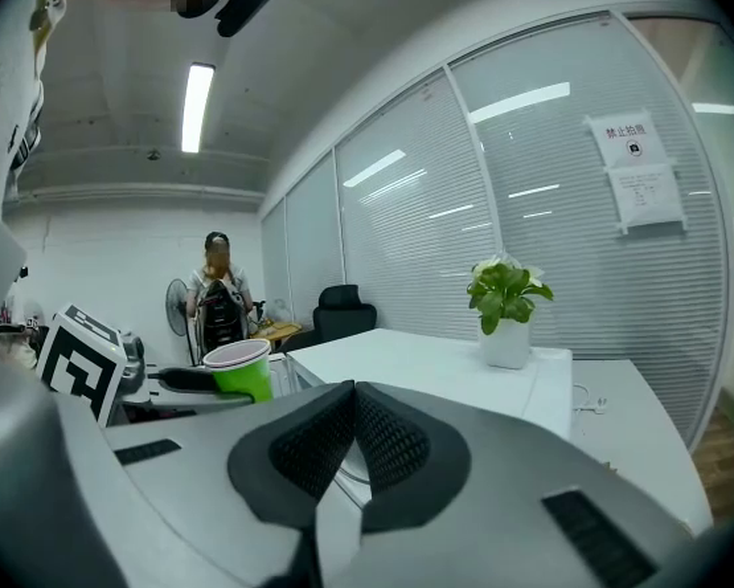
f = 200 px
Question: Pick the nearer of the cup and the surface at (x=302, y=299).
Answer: Comparing the cup with the surface at (x=302, y=299), the nearer to the camera is the cup.

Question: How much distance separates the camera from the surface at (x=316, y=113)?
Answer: The z-distance from the camera to the surface at (x=316, y=113) is 5.5 feet.

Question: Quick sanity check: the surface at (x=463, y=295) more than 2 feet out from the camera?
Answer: Yep

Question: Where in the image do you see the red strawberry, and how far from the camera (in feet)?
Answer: I'd need a view that shows the red strawberry, and this one doesn't.

